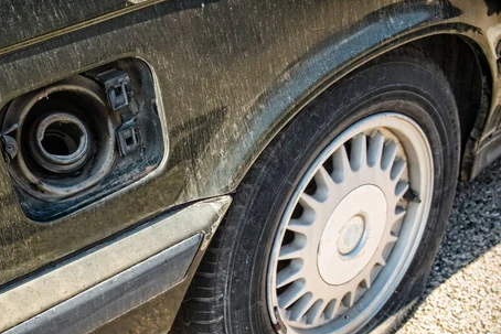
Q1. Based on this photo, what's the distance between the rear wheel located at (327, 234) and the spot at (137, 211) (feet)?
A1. 1.2

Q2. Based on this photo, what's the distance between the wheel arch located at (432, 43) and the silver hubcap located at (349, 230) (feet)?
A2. 1.0

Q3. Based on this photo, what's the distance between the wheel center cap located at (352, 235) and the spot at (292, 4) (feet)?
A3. 1.4

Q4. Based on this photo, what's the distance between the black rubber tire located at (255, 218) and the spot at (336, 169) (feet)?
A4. 0.6

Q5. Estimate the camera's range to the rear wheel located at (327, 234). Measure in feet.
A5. 5.0

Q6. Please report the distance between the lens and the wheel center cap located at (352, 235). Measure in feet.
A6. 5.2

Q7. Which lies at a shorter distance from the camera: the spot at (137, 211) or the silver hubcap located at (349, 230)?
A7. spot at (137, 211)

